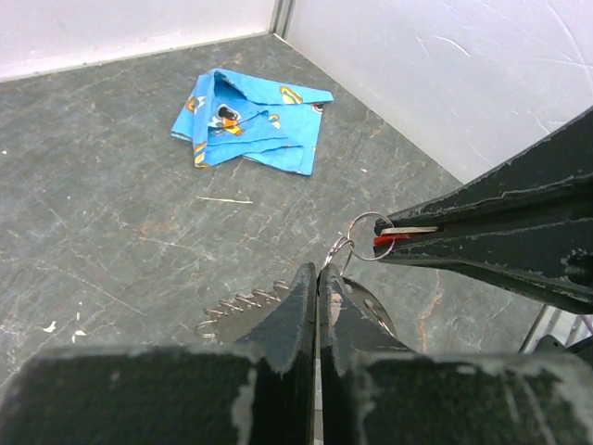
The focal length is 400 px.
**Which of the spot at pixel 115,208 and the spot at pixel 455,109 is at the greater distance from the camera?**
spot at pixel 455,109

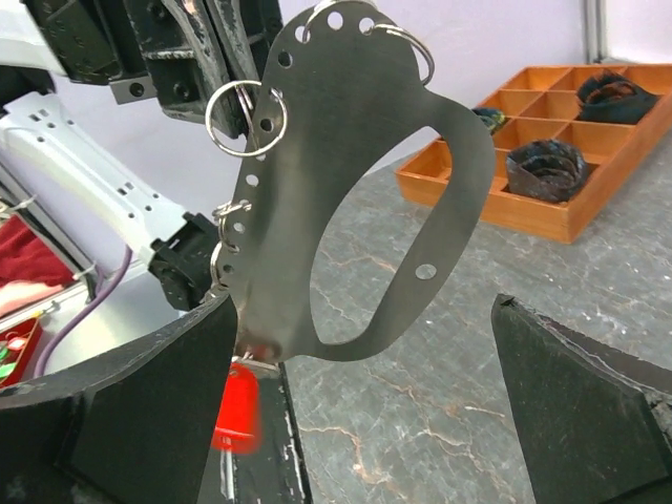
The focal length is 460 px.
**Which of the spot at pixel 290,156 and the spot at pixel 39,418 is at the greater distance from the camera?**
spot at pixel 290,156

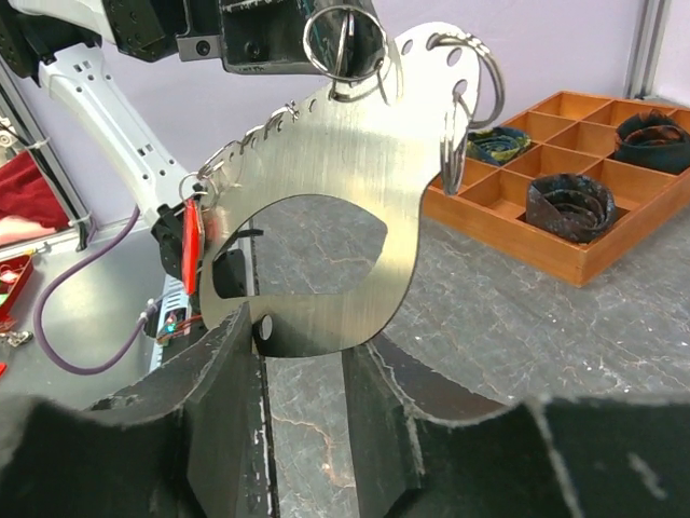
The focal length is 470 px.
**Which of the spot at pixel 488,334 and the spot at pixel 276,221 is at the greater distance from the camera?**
spot at pixel 276,221

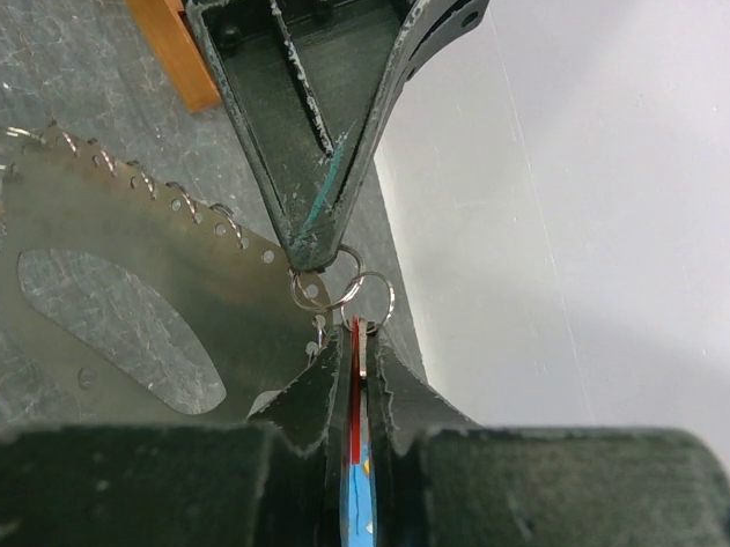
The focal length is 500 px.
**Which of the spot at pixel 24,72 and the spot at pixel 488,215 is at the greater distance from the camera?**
spot at pixel 488,215

